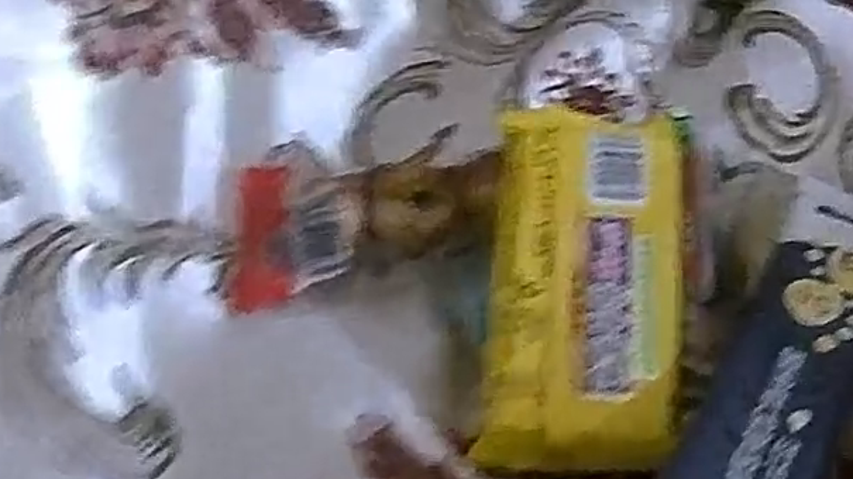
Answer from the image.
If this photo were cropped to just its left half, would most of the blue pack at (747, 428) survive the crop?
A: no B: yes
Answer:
A
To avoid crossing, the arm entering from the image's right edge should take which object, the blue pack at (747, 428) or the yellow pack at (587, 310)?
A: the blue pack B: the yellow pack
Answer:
A
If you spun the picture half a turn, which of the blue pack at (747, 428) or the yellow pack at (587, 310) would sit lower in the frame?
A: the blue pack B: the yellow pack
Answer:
B
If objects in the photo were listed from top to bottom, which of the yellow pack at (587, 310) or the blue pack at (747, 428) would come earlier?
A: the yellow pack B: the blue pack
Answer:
A
